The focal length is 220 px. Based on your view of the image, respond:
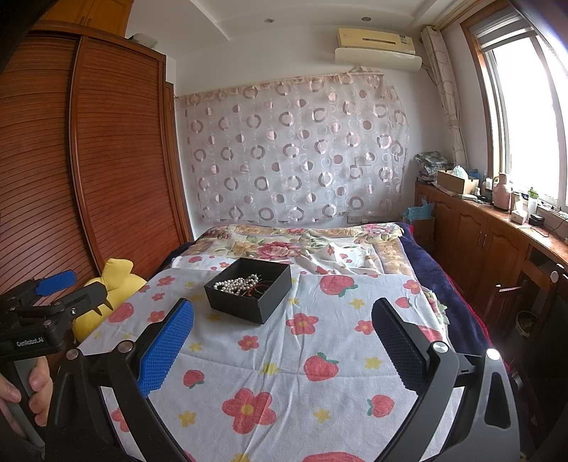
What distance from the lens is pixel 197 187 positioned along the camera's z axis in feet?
7.366

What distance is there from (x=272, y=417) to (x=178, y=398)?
0.133m

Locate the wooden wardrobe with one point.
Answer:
(89, 160)

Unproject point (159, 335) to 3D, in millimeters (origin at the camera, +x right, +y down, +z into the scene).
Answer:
(-51, 40, 74)

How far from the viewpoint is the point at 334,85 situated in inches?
65.99

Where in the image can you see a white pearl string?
(236,283)

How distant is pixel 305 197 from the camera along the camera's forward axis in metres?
2.158

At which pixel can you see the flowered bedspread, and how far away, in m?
(284,355), 0.295 m

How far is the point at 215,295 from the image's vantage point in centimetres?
38.6

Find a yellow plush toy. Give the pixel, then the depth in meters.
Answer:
(110, 288), 0.606 meters

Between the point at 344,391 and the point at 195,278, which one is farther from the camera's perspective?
the point at 195,278

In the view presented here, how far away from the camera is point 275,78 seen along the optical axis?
172.9 cm

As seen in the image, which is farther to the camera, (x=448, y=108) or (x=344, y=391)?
(x=448, y=108)

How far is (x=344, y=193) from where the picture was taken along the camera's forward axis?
2.085 m

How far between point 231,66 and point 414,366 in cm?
255.9

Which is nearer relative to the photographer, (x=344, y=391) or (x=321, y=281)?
(x=344, y=391)

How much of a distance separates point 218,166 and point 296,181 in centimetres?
83.2

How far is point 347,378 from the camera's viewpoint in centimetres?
24.3

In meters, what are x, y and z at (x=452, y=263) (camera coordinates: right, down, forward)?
(1.308, 0.182, 1.312)

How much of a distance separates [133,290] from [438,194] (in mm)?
2138

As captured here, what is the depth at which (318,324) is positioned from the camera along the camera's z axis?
1.158 feet
